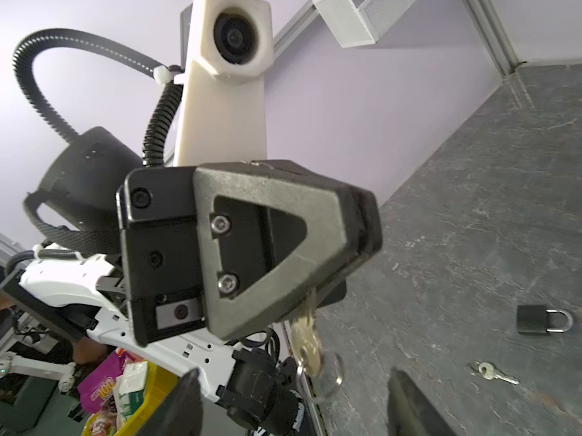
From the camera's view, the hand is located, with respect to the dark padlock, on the left.
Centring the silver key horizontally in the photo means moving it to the left.
